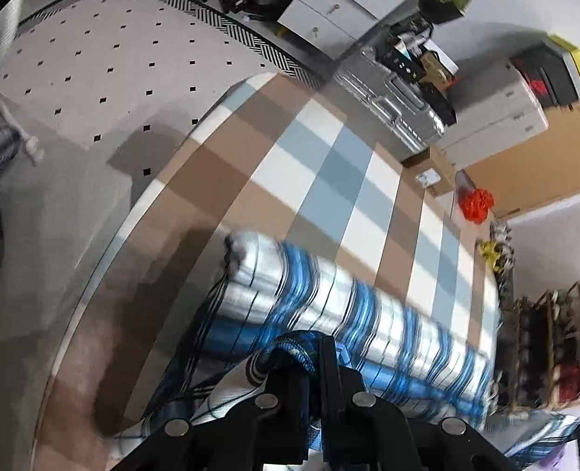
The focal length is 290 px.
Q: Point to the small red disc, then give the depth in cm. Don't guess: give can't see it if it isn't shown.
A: can't see it
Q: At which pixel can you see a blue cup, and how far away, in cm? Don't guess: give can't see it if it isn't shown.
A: can't see it
